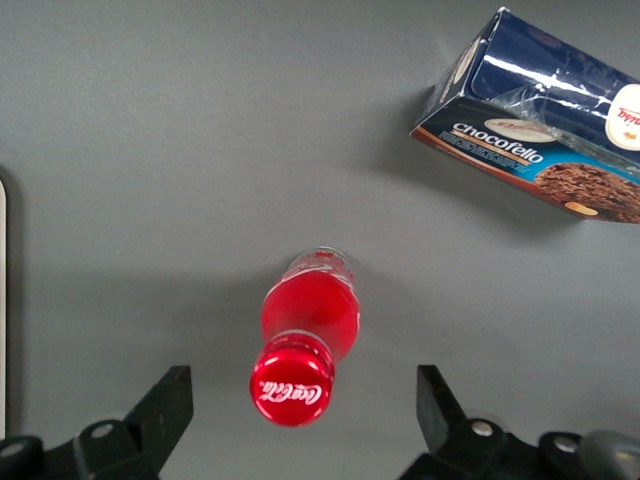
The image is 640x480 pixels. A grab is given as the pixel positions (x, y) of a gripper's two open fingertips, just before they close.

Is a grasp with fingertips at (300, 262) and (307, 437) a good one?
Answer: Yes

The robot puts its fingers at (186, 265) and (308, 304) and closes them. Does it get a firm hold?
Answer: No

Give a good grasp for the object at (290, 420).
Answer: [[235, 339], [359, 367]]

